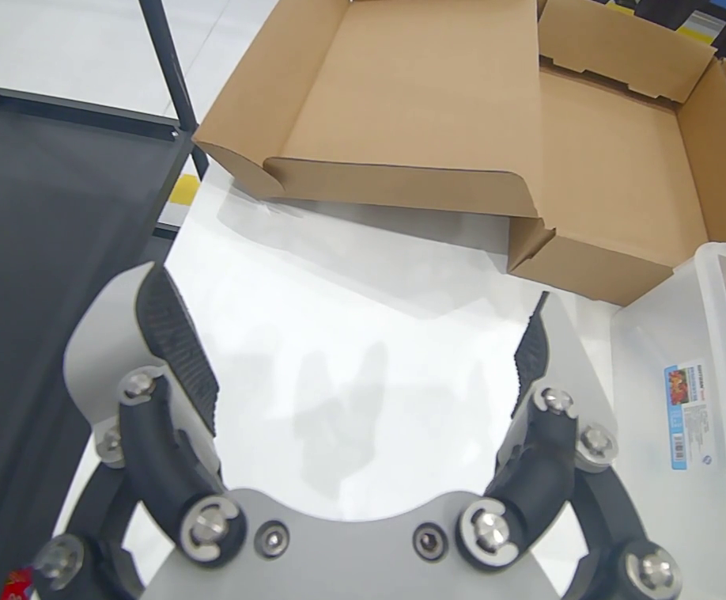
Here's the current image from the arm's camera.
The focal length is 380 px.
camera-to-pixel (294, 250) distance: 30 cm
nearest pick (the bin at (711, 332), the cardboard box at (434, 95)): The bin
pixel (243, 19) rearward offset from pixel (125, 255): 80 cm
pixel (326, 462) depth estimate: 24 cm
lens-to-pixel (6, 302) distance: 40 cm
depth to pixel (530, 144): 28 cm
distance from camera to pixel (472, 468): 25 cm
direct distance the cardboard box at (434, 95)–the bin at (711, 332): 26 cm
